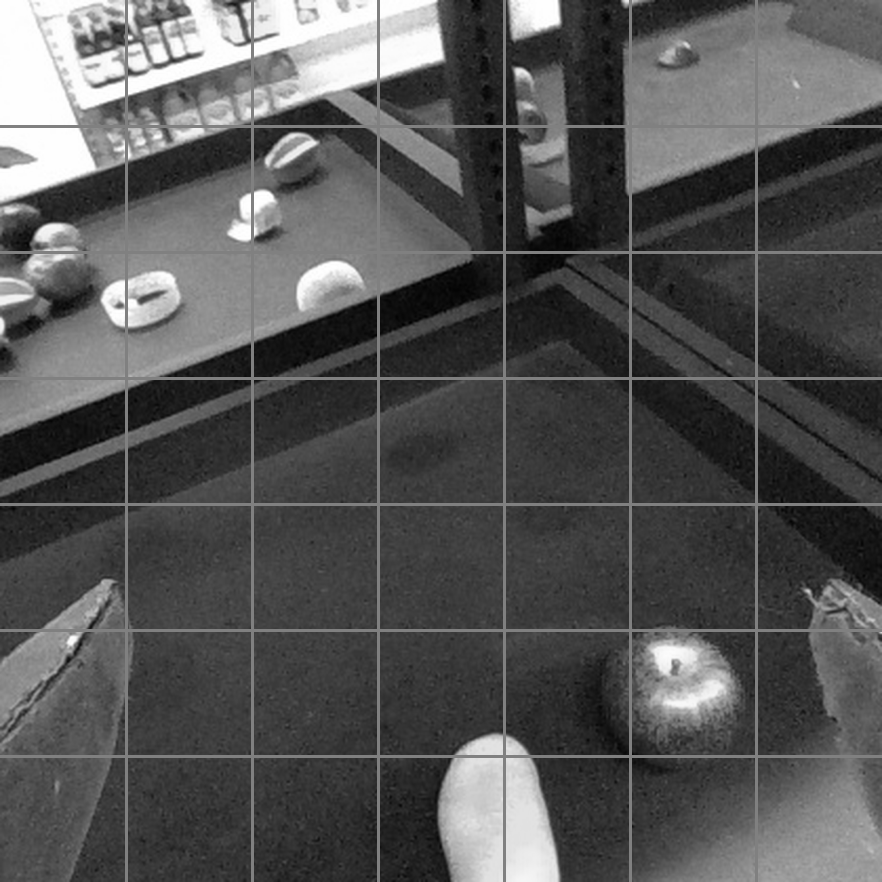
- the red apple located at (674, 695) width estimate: 7.9 centimetres.
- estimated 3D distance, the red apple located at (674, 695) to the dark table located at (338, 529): 32.7 centimetres.
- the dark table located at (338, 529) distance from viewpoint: 71.9 centimetres.
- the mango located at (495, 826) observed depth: 44.7 centimetres.
